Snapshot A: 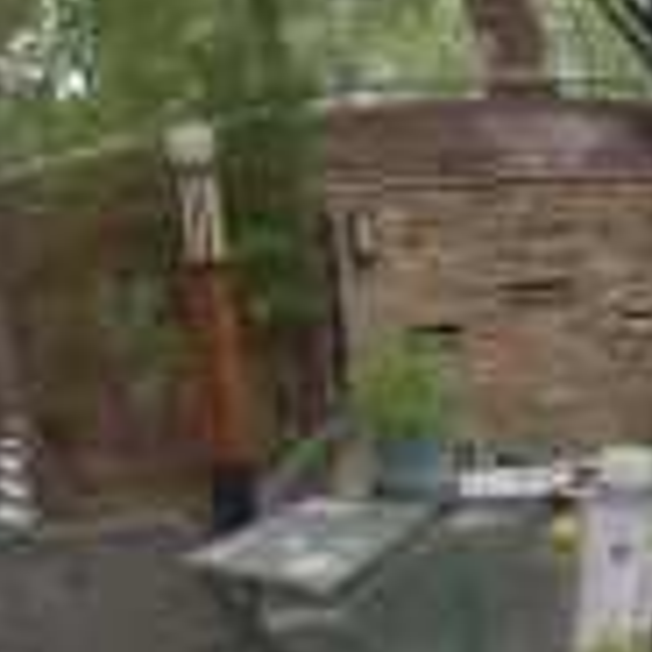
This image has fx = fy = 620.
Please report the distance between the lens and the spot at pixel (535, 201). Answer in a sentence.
Relative to the camera, the spot at pixel (535, 201) sits at a depth of 3.65 metres.
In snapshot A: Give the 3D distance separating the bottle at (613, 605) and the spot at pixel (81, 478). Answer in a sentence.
The bottle at (613, 605) and the spot at pixel (81, 478) are 3.54 metres apart.
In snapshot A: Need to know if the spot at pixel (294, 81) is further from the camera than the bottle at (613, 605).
Yes
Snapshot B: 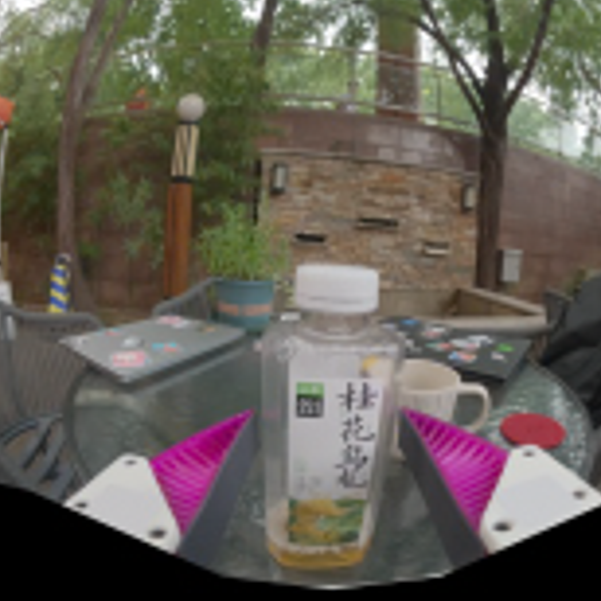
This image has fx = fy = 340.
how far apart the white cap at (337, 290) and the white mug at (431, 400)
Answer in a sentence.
The straight-line distance between the white cap at (337, 290) and the white mug at (431, 400) is 0.20 metres.
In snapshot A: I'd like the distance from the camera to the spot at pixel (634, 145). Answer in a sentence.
The spot at pixel (634, 145) lies at roughly 3.64 metres from the camera.
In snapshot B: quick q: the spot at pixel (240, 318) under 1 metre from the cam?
Yes
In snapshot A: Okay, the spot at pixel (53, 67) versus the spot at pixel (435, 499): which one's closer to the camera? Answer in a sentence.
In the depth comparison of the spot at pixel (53, 67) and the spot at pixel (435, 499), the closer one is the spot at pixel (435, 499).
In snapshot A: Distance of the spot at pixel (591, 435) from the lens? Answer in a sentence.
Relative to the camera, the spot at pixel (591, 435) sits at a depth of 3.64 metres.
